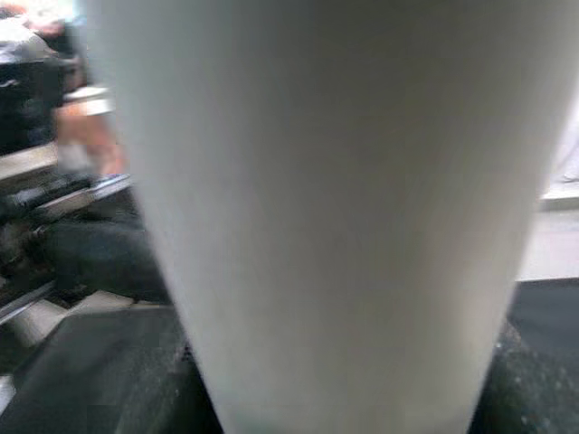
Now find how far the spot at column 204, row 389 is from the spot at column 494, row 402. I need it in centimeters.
Roughly 5.2 centimeters
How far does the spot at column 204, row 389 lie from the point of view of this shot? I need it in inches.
Roughly 2.6 inches
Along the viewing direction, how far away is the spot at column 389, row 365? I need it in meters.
Roughly 0.058 meters
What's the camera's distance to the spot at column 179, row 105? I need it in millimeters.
Roughly 42 millimeters
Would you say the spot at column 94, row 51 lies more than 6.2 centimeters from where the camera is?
No
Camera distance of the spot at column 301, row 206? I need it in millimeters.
Roughly 44 millimeters
